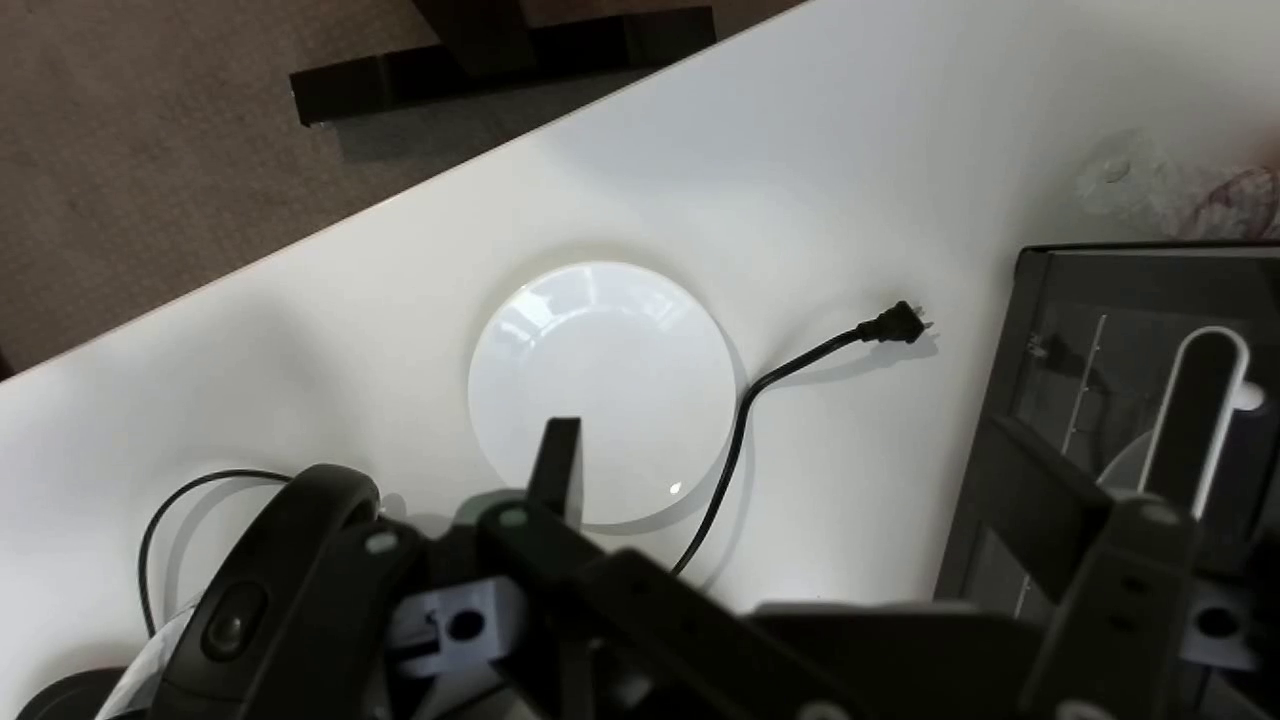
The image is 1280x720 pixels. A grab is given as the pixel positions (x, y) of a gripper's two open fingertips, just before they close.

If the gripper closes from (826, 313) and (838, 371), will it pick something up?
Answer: Yes

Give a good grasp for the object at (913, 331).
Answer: [[833, 316], [854, 359]]

